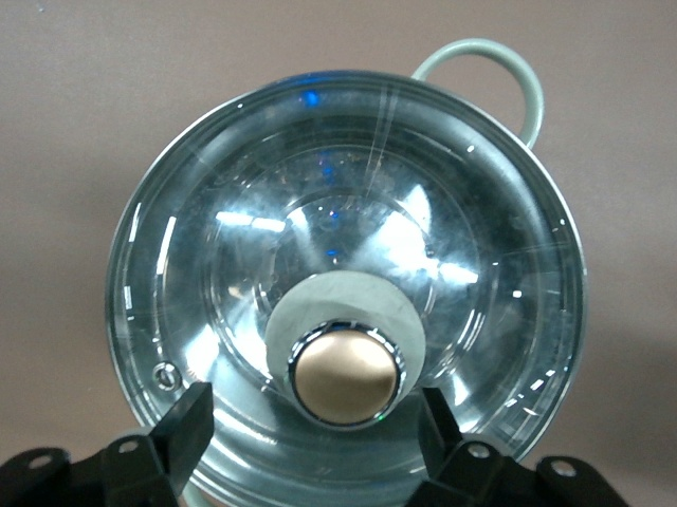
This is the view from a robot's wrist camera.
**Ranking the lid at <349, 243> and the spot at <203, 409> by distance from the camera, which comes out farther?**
Probably the lid at <349, 243>.

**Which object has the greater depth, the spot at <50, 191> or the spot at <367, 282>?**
It's the spot at <50, 191>.

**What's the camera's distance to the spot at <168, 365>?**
217 millimetres from the camera.

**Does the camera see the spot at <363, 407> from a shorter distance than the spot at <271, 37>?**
Yep

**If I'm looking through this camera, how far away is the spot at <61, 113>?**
It's about 315 millimetres away.

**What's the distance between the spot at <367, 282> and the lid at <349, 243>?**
That's roughly 63 millimetres.

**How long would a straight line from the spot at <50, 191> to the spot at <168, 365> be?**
~209 millimetres

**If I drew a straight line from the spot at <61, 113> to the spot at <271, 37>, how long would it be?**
Around 173 millimetres, point to point.

